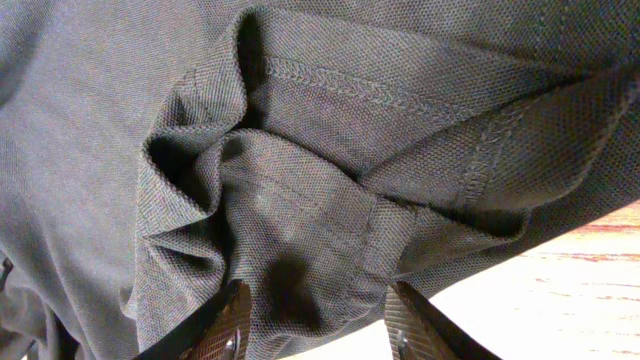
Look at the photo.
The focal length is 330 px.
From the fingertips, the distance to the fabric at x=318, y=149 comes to 0.047 m.
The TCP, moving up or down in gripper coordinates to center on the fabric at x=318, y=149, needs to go 0.034 m up.
